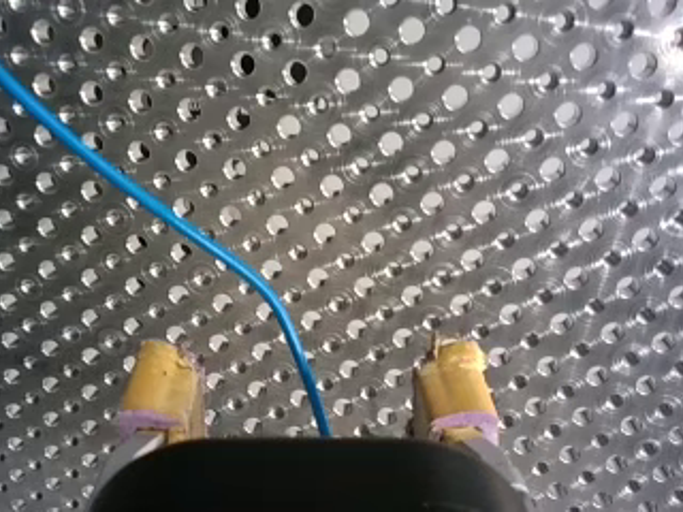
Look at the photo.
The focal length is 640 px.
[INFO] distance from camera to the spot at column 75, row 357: 11.6 inches.
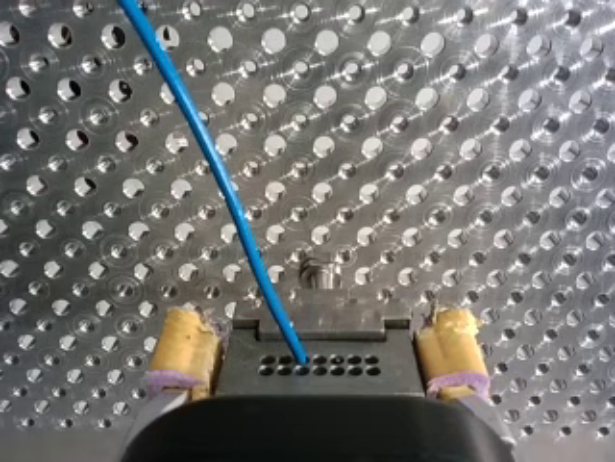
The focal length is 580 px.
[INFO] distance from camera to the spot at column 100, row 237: 10.0 inches.
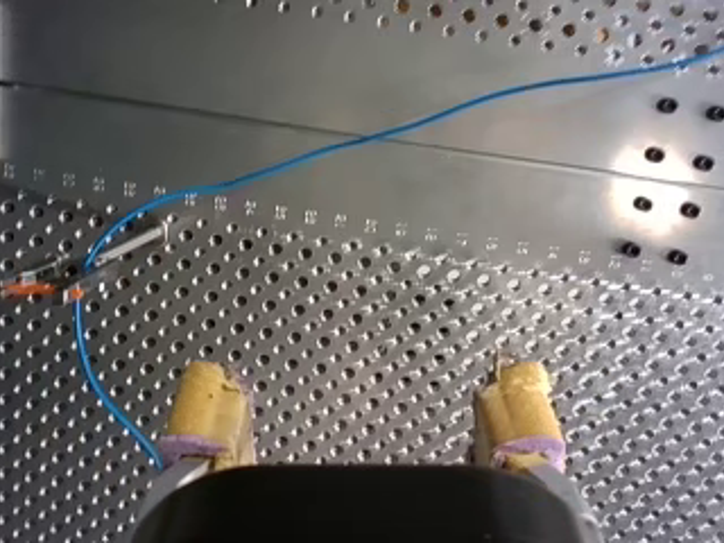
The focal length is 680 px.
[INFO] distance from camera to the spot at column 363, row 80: 16.7 inches.
